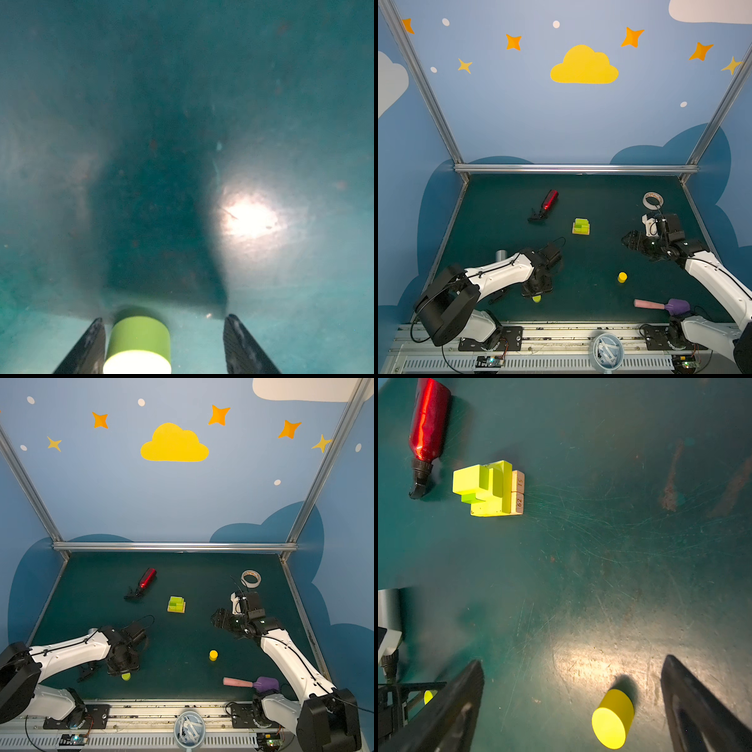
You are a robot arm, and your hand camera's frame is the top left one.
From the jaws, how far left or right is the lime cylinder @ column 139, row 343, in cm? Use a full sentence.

Compared with the fingertips, the lime cylinder @ column 139, row 343 sits off to the side by 1.0cm left.

